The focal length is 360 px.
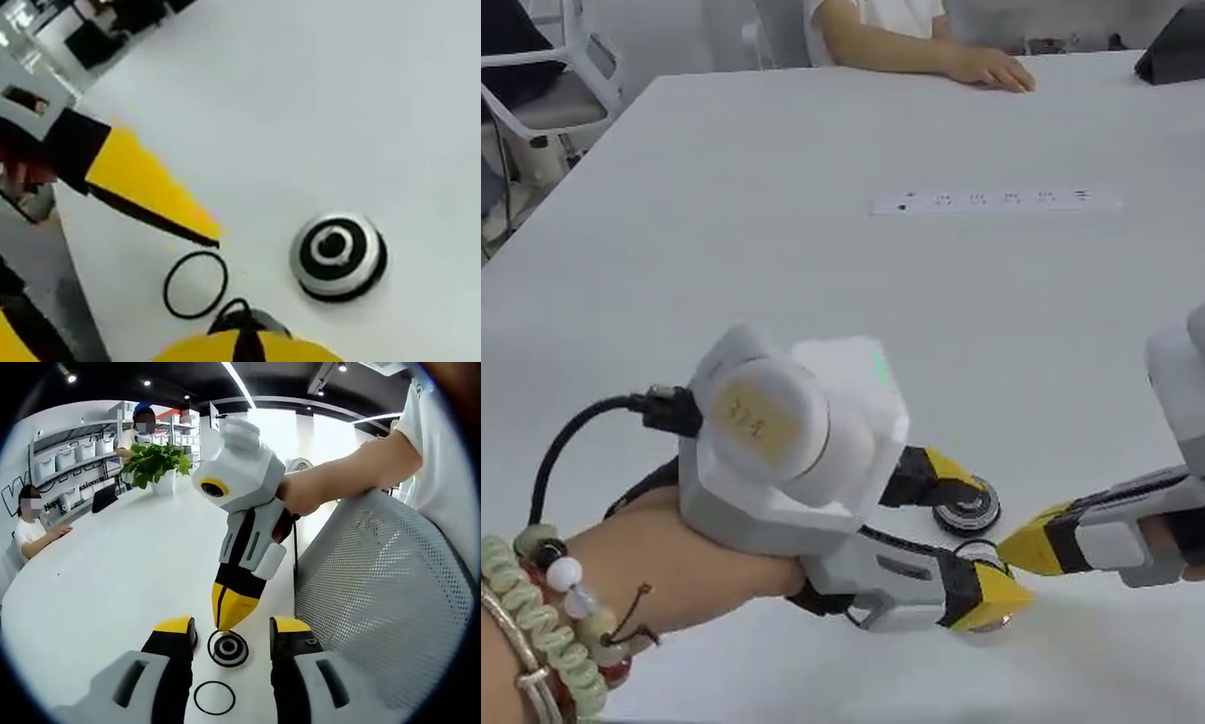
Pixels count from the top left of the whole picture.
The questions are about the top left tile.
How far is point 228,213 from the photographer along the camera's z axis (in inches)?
8.67

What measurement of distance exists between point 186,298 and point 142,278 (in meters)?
0.041

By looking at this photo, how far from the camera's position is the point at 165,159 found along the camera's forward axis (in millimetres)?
288

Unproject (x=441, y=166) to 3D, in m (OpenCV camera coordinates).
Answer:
(0.105, -0.006, 0.166)

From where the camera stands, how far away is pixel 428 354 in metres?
0.119

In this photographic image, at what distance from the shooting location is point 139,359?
0.602ft

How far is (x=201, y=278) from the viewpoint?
20.0 centimetres

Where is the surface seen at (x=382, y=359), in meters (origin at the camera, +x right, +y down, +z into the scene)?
(0.058, 0.076, 0.129)

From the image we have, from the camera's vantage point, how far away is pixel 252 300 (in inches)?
6.94

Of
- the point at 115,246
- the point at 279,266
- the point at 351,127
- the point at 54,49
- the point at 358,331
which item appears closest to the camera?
the point at 358,331

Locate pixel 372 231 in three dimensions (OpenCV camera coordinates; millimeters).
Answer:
(57, 22, 147)

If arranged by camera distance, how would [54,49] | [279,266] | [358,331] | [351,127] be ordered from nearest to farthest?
1. [358,331]
2. [279,266]
3. [351,127]
4. [54,49]

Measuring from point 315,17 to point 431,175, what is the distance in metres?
0.221

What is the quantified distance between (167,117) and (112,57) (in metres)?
2.882

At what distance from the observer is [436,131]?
180 millimetres

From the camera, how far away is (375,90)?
222mm

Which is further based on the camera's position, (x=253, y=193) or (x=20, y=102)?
(x=253, y=193)

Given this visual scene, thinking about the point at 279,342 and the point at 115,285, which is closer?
the point at 279,342

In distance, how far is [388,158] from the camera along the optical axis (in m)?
0.186

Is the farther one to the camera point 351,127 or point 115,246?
point 115,246

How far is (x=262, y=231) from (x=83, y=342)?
14.9 cm

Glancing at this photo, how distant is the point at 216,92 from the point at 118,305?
19.9cm
